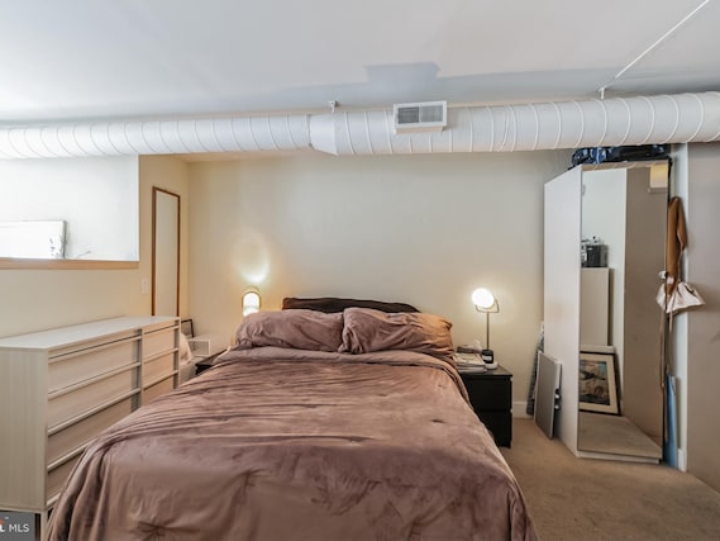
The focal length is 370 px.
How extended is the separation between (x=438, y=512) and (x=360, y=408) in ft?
1.91

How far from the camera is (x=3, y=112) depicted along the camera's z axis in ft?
8.29

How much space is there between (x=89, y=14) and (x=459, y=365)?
3.01 m

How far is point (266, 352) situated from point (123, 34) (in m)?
2.01

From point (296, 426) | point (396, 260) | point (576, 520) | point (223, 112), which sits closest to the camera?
point (296, 426)

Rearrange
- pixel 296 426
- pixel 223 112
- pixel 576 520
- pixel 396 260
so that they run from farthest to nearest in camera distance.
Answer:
pixel 396 260
pixel 223 112
pixel 576 520
pixel 296 426

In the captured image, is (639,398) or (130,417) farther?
(639,398)

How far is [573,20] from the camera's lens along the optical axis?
1651 mm

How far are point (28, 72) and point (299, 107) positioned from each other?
1526 mm

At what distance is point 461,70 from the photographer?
207 centimetres

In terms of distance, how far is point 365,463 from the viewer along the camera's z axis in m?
1.34

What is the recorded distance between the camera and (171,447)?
139cm

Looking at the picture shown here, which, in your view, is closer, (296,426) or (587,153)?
(296,426)

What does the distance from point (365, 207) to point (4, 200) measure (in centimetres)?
311

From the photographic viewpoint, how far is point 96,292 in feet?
8.65

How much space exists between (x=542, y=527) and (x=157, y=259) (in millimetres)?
3380

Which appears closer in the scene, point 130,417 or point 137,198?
point 130,417

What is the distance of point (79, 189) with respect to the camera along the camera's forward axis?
306 centimetres

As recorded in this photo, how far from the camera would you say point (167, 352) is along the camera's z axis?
2834mm

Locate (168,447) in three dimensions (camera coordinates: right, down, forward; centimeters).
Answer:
(-73, 68, 139)

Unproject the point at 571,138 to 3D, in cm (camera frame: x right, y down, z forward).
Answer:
(127, -79, 225)

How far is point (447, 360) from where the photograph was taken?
2746mm

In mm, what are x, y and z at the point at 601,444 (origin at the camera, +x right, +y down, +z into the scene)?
(1726, 1241, 2670)
